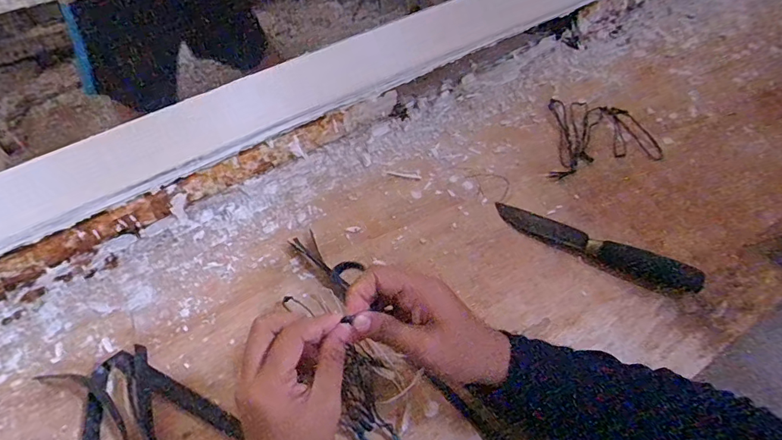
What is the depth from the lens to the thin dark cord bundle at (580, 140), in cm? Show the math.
Edge pixels: (557, 151), (663, 151)
Actual size across the line of sight ≈ 13.9 cm
Apparent size = 663 - 557 = 106 px
Focal length ≈ 460 px
Depth = focal length · actual size / apparent size = 460 · 13.9 / 106 = 60.3 cm
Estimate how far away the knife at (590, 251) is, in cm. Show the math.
Edge pixels: (500, 217), (704, 286)
Actual size across the line of sight ≈ 23.5 cm
Apparent size = √((704 - 500)² + (286 - 217)²) = 215 px
Depth = focal length · actual size / apparent size = 460 · 23.5 / 215 = 50.3 cm
